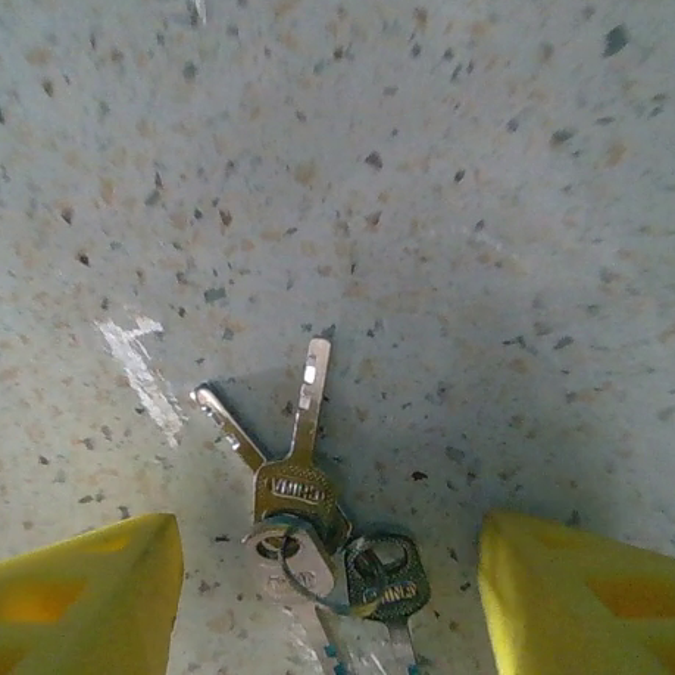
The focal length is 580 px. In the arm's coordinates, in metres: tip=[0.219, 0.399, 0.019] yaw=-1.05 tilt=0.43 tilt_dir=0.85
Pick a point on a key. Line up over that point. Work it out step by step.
Key: at (308, 411)
Spot straight below the gripper: (330, 534)
Gap right in the image ≈ -0.003 m
Gap up in the image ≈ 0.020 m
Image right, in the arm's axes = (cos(yaw), sin(yaw)) = (cos(-1.05), sin(-1.05)) = (0.498, -0.867)
Image up, in the arm's axes = (-sin(yaw), cos(yaw)) = (0.867, 0.498)
Move = gap right × image right + gap up × image up = -0.003 × (0.498, -0.867) + 0.020 × (0.867, 0.498) = (0.016, 0.013) m
Goal = tip + move = (0.219, 0.399) + (0.016, 0.013) = (0.235, 0.412) m
Length of the move = √(0.016² + 0.013²) = 0.021 m
Already lined up (within 0.02 m)? 0.021 ≥ 0.02, so no
